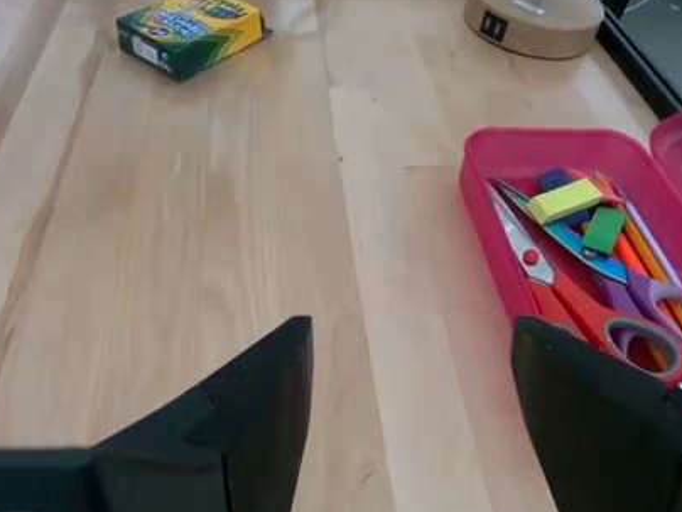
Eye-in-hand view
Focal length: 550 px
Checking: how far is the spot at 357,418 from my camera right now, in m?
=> about 0.277 m
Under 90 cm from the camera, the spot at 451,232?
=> yes
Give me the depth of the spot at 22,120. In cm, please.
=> about 39.7 cm
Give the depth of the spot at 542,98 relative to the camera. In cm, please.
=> about 48.6 cm
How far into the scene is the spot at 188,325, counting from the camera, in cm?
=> about 30.3 cm
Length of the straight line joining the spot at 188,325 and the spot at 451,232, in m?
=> about 0.179 m
